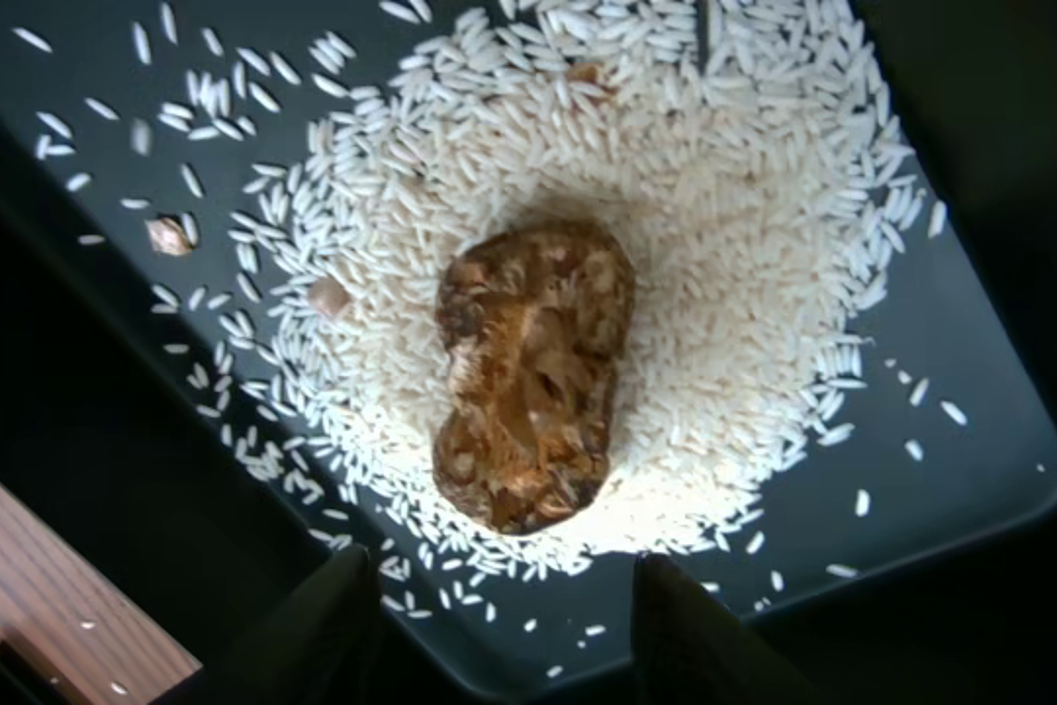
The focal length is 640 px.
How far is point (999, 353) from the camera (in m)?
0.123
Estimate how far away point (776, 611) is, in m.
0.161
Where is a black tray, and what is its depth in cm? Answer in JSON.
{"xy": [950, 500], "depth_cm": 13.9}
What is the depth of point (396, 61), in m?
0.119
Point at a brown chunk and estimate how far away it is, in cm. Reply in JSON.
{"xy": [537, 292], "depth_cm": 11.4}
